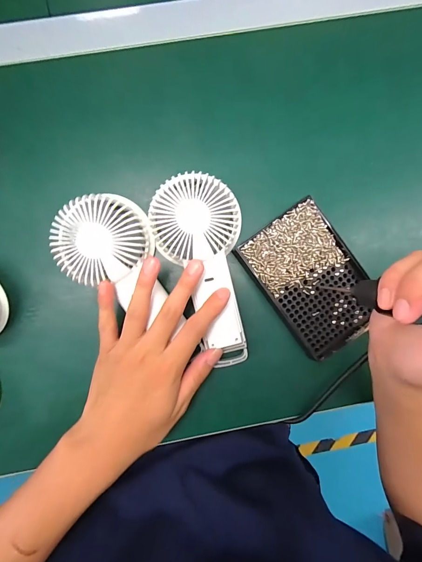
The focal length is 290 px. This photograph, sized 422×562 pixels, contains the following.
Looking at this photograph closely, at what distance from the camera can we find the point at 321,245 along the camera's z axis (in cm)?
27.7

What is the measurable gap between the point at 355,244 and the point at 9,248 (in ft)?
1.172

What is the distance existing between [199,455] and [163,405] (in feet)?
0.463

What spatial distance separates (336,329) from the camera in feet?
0.931

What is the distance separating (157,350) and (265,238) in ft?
0.464

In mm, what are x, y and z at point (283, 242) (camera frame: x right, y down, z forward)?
(69, -37, 272)

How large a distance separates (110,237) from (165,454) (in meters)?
0.254

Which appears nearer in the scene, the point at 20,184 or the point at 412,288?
the point at 412,288

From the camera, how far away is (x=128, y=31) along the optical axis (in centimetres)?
48.9

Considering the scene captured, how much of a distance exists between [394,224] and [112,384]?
32.1cm

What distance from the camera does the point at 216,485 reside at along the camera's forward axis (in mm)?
309

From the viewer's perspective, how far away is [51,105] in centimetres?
30.3

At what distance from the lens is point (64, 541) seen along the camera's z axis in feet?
0.784

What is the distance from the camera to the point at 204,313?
0.245 meters

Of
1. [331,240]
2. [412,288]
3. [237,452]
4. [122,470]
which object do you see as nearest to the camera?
[412,288]

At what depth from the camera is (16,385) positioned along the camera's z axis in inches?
10.73

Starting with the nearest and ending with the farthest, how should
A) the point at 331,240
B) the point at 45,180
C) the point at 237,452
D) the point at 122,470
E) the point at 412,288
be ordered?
the point at 412,288 < the point at 122,470 < the point at 331,240 < the point at 45,180 < the point at 237,452

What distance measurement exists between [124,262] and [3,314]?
13.1cm

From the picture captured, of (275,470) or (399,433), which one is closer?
(399,433)

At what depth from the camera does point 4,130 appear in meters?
0.286

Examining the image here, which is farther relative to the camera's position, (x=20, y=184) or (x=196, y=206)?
(x=20, y=184)

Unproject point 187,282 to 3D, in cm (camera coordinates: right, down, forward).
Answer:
(-2.0, 0.1, 24.3)

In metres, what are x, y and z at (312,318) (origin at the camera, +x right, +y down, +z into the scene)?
(0.100, 0.037, 0.282)
